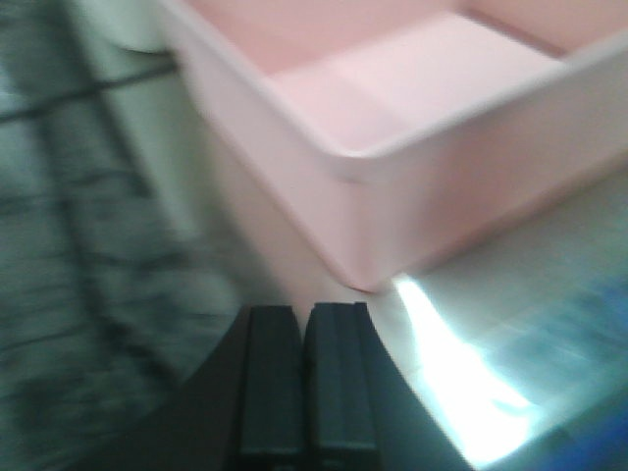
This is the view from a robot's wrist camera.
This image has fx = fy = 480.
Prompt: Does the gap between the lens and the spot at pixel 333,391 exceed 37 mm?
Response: yes

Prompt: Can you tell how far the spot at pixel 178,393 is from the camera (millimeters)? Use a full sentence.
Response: The camera is separated from the spot at pixel 178,393 by 80 mm.

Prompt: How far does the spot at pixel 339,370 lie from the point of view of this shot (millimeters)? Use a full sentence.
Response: The distance from the camera to the spot at pixel 339,370 is 86 mm.

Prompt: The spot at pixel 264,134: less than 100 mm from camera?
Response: no

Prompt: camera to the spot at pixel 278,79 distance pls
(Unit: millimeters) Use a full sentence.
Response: The estimated depth of the spot at pixel 278,79 from the camera is 408 mm.

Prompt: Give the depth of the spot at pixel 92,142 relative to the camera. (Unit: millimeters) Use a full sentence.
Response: The depth at the spot at pixel 92,142 is 373 mm.

